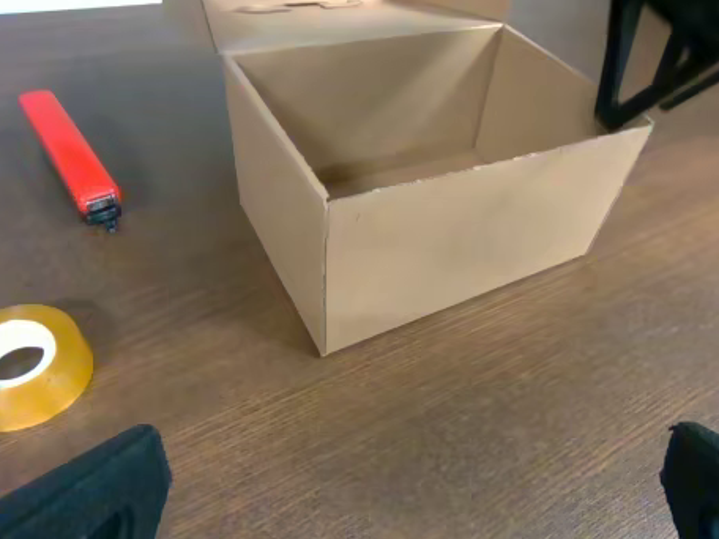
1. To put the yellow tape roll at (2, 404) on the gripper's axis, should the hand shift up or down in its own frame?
down
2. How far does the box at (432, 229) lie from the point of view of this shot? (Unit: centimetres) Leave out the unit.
23.3
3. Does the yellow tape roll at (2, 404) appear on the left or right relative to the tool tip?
left
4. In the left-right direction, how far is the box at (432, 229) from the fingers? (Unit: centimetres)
0.5 right
